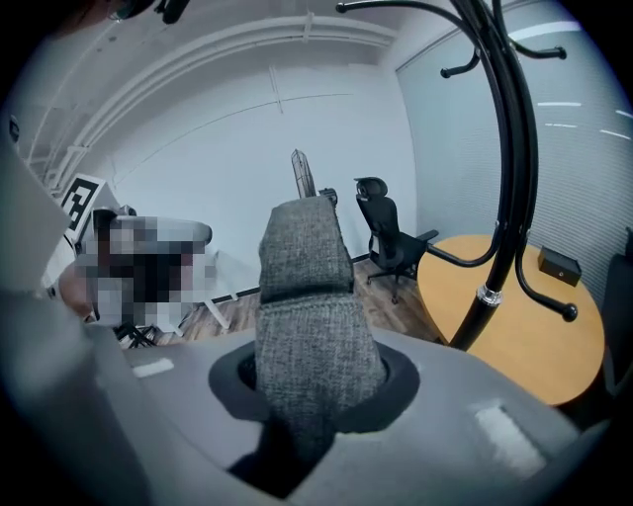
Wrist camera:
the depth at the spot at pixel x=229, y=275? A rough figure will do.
It's 1.7 meters away.
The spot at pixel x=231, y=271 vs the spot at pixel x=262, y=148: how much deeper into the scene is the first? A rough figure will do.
0.4 meters.
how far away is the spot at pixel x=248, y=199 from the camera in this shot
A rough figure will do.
I'd estimate 1.5 meters.
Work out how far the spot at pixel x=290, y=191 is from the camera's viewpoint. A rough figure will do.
1.5 meters, roughly.
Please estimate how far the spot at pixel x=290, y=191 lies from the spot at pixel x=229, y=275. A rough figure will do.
1.3 meters or so.
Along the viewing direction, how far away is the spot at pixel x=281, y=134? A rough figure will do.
1.3 meters.
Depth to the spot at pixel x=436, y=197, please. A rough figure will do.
Depth: 1.3 meters.
